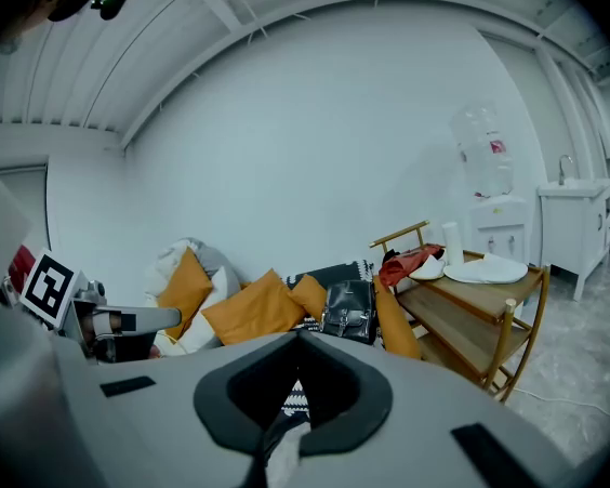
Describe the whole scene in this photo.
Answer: A wide-angle view past a grey and black gripper shows a white room with orange and white cushions along the wall and a black bag with buckled straps among them. To the right is a wooden cart holding a red cloth and white items, with a water dispenser and a sink cabinet behind it. On the left, part of another device carries a black and white square marker.
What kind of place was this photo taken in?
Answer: It is an indoor room with plain white walls and a white ribbed ceiling.
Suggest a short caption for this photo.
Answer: Gripper's view of cushions and a cart
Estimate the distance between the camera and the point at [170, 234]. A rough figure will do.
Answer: 127 centimeters
